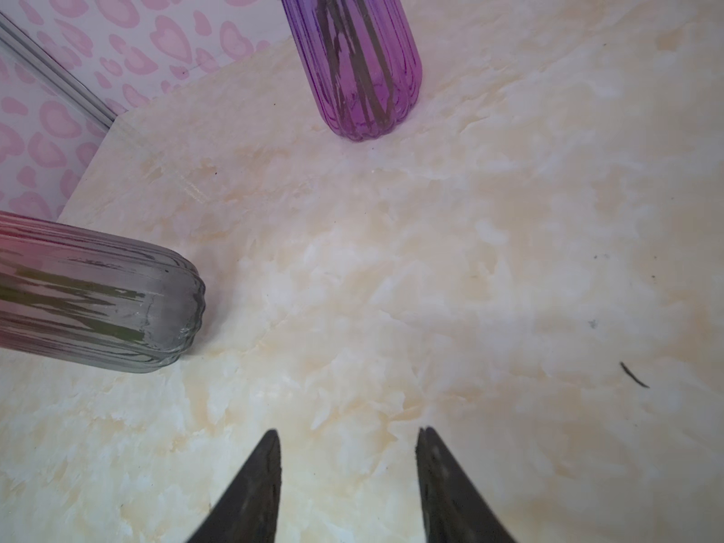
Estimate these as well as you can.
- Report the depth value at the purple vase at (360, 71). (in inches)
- 9.8 inches
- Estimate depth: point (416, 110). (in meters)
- 0.303 meters
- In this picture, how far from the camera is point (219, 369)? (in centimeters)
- 26.2 centimeters
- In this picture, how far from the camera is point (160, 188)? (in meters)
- 0.438 meters
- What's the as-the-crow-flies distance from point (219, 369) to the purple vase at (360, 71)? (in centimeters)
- 26.5 centimeters
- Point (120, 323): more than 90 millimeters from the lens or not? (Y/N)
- Y
